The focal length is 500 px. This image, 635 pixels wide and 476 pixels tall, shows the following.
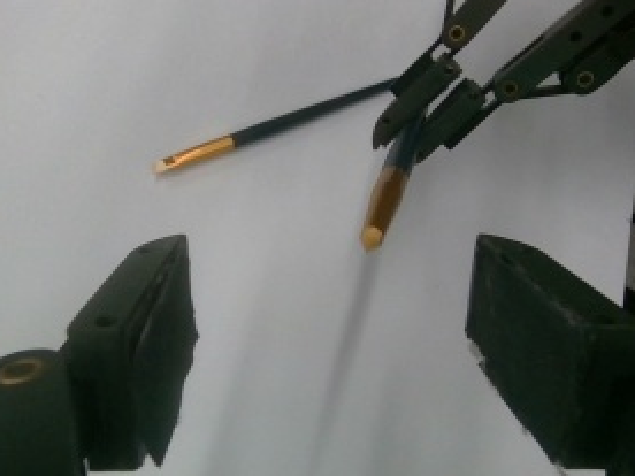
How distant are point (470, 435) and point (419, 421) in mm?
26

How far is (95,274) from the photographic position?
0.711ft

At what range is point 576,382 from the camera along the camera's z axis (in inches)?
2.86

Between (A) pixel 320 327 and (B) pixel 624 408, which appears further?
(A) pixel 320 327

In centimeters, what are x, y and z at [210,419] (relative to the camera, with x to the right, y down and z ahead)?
(-4.6, 7.8, 21.0)

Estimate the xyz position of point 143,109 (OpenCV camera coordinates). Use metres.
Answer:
(-0.089, -0.066, 0.249)

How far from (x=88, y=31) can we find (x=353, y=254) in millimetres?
182

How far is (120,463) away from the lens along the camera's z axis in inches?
2.77

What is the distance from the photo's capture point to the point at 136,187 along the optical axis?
235 mm

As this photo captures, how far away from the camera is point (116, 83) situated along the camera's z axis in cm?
25.0

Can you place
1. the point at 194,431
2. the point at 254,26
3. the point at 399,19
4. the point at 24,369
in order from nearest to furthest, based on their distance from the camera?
the point at 24,369 < the point at 194,431 < the point at 254,26 < the point at 399,19

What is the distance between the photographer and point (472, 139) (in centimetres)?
29.6

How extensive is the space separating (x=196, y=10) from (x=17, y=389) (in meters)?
0.265

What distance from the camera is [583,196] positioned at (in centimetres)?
30.4

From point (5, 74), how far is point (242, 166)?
126mm

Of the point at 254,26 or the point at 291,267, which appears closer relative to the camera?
the point at 291,267

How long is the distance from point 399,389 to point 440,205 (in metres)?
0.101

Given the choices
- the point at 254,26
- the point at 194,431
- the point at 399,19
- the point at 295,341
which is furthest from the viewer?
the point at 399,19

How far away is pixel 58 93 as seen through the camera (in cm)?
24.0

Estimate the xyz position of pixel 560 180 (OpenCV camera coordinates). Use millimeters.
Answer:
(142, -34, 303)

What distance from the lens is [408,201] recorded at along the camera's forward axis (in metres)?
0.271

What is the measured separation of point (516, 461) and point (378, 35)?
0.243 metres

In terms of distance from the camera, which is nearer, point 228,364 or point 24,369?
point 24,369
